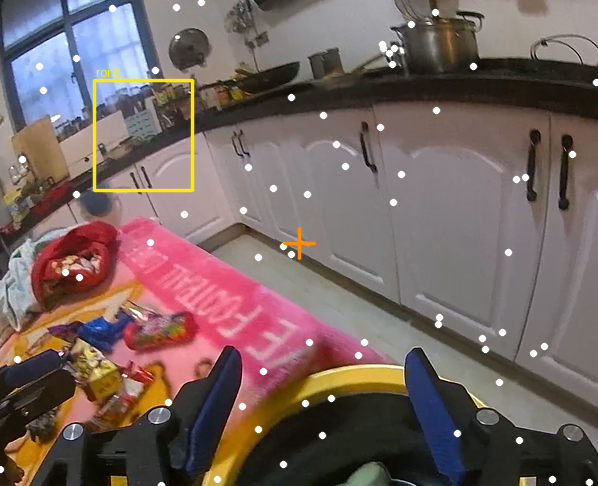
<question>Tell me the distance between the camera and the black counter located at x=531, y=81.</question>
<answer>32.5 cm</answer>
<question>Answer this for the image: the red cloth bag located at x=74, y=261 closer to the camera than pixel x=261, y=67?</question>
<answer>Yes</answer>
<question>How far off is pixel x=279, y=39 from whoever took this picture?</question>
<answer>157.2 cm</answer>
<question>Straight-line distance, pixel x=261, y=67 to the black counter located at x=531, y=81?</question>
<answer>188.0 cm</answer>
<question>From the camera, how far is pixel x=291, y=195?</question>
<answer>117.3 cm</answer>
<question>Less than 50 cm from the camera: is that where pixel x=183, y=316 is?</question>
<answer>Yes</answer>
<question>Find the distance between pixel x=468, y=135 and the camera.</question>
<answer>48.8 cm</answer>
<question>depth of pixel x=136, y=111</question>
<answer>183.5 cm</answer>
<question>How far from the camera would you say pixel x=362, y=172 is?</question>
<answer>78.7 cm</answer>
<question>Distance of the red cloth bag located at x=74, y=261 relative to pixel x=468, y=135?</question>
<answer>76.2 cm</answer>
